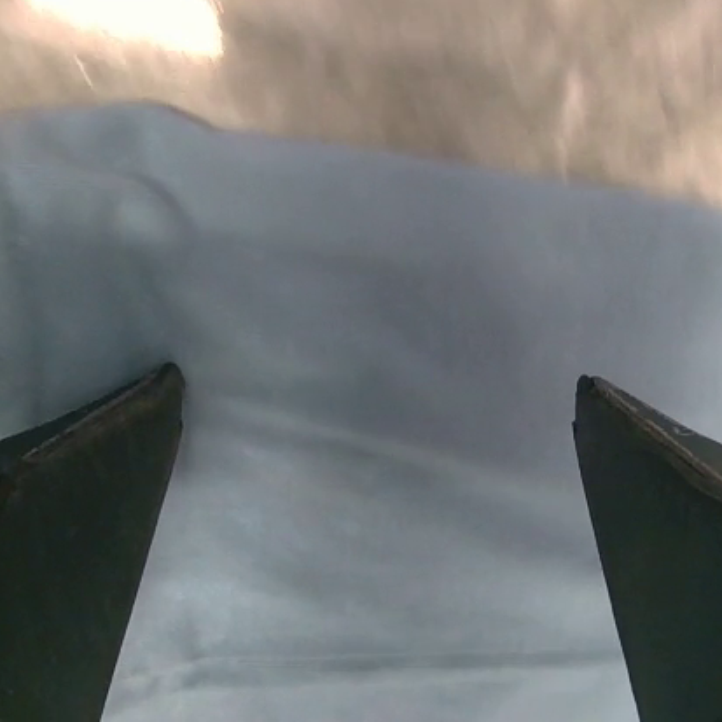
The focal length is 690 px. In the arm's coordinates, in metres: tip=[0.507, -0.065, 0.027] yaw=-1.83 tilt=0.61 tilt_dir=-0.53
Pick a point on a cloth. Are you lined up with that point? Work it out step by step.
Cloth: at (423, 408)
Spot straight below the gripper: (369, 367)
Gap right in the image ~ 0.014 m
Gap up in the image ~ -0.012 m
Image right, in the arm's axes = (cos(yaw), sin(yaw)) = (cos(-1.83), sin(-1.83)) = (-0.256, -0.967)
Image up, in the arm's axes = (-sin(yaw), cos(yaw)) = (0.967, -0.256)
Move = gap right * image right + gap up * image up = 0.014 * (-0.256, -0.967) + (-0.012) * (0.967, -0.256) = (-0.015, -0.010) m
New position = tip + move = (0.507, -0.065) + (-0.015, -0.010) = (0.492, -0.075) m
Distance to move = sqrt((-0.015)**2 + (-0.010)**2) = 0.018 m
Lined up (within 0.02 m)? 0.018 < 0.02, so yes
